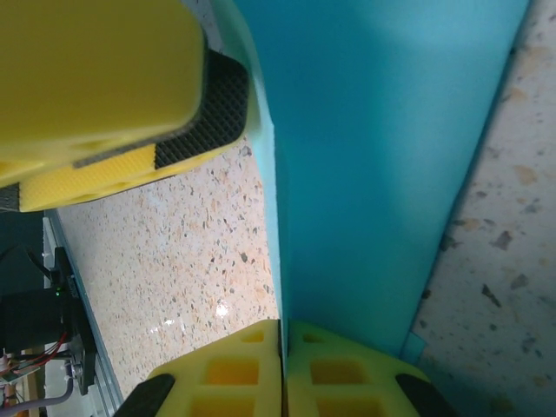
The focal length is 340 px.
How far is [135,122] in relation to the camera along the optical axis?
0.129 ft

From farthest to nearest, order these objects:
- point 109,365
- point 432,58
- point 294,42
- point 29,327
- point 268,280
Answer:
point 29,327 > point 109,365 > point 268,280 > point 294,42 > point 432,58

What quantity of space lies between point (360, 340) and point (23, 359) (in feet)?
1.374

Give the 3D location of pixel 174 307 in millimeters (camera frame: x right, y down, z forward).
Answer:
(-53, 48, 172)

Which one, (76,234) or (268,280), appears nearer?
(268,280)

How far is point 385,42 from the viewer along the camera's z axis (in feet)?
0.225

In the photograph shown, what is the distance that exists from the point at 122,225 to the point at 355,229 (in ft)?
0.665

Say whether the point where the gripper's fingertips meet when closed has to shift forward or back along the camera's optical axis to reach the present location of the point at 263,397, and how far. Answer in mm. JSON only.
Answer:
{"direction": "back", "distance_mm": 38}

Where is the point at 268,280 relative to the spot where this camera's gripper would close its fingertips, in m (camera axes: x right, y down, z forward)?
(-0.005, -0.013, 0.017)

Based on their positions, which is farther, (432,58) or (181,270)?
(181,270)

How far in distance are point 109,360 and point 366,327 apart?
0.294 metres

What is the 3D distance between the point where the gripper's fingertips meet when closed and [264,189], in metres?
0.043

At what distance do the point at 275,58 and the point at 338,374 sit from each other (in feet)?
0.256

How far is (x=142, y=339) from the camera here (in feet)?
0.710

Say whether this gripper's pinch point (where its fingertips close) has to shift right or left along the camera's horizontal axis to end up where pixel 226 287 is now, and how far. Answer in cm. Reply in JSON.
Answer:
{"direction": "left", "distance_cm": 2.2}

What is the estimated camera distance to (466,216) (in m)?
0.063

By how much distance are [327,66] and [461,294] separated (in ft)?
0.192

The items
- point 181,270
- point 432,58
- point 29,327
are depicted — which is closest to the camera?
point 432,58

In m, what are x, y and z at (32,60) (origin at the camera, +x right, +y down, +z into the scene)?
(-0.024, -0.015, 0.033)

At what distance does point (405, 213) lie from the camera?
7.0cm

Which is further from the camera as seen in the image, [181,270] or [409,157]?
[181,270]

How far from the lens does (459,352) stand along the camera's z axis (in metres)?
0.065

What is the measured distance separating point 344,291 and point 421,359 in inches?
0.86

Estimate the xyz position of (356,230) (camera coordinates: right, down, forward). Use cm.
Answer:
(1.8, 0.4, 7.9)

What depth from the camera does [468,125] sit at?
60mm

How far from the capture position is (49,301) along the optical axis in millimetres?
374

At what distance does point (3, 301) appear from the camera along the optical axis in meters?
0.353
